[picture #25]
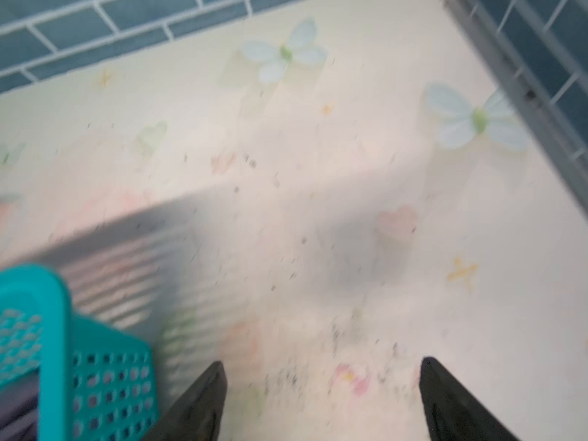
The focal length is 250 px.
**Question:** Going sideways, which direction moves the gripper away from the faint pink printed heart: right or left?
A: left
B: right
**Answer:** A

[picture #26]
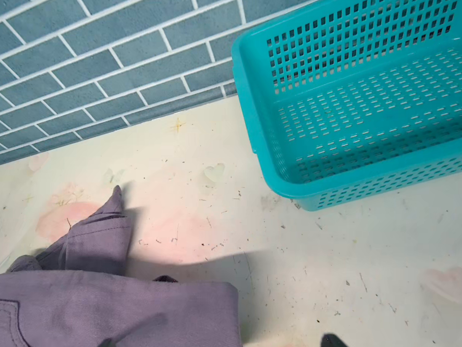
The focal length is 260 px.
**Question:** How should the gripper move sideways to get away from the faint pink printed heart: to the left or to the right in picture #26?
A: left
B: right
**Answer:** A

